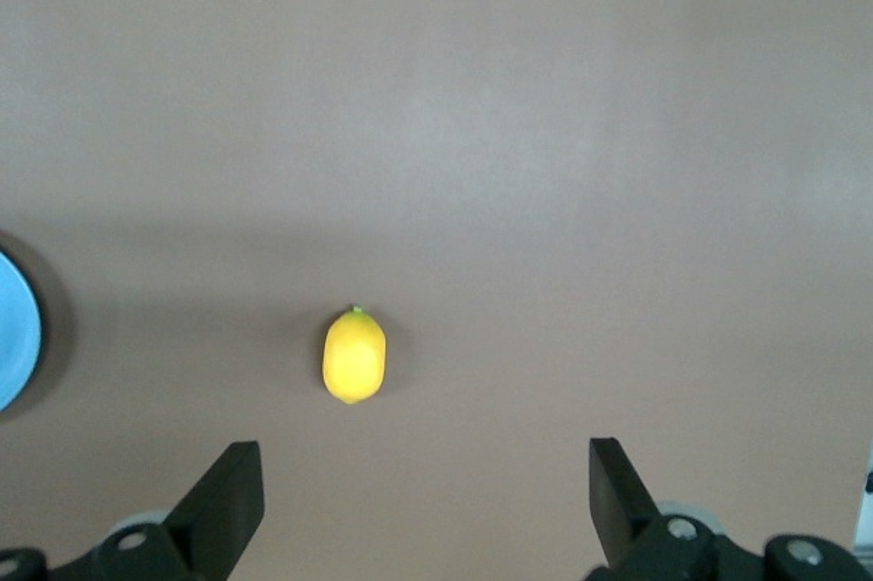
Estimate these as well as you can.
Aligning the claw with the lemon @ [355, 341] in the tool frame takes 0.09 meters to the left and 0.07 meters down.
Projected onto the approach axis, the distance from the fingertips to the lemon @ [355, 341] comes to 0.35 meters.
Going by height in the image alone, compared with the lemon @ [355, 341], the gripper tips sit lower.
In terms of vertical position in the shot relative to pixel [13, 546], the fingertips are further up.
